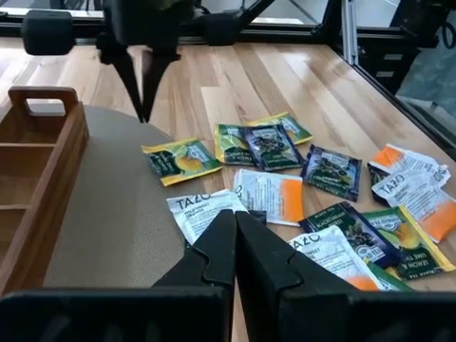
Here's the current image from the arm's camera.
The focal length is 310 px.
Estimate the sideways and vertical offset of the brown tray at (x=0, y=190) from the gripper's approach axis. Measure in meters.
0.215 left, 0.060 down
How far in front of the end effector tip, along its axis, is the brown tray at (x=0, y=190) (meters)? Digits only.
0.175
